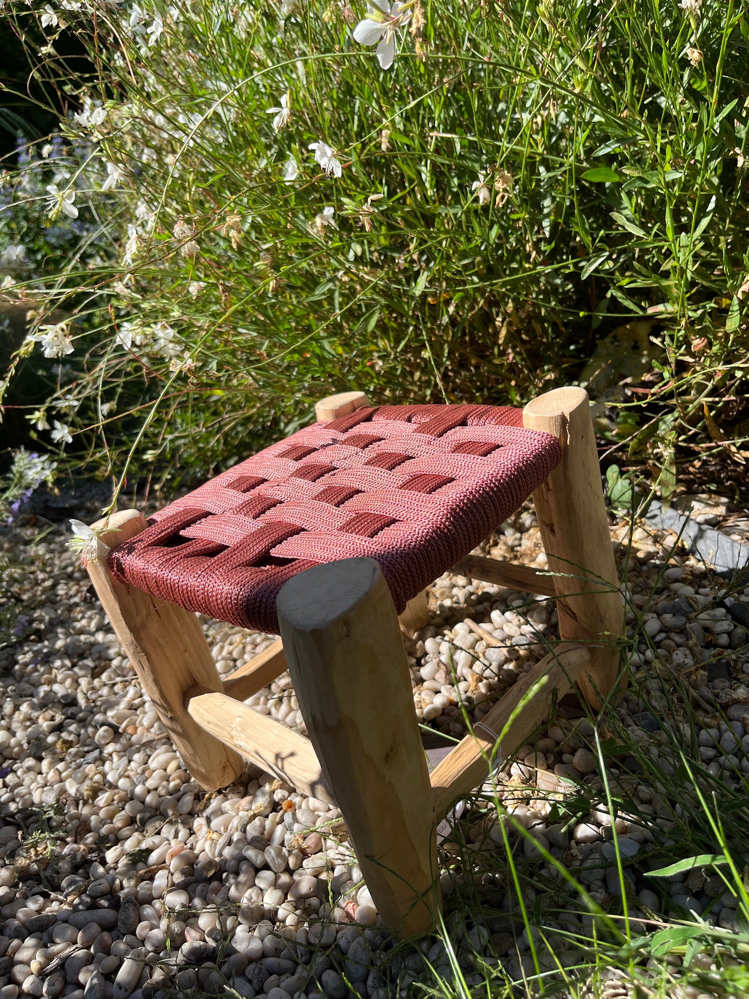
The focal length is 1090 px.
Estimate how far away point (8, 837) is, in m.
0.973
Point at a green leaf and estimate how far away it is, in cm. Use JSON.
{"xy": [689, 864], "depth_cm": 65.4}
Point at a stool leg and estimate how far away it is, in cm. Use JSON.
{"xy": [365, 729], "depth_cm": 64.6}
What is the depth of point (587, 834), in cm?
81.2
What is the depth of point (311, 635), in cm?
60.6
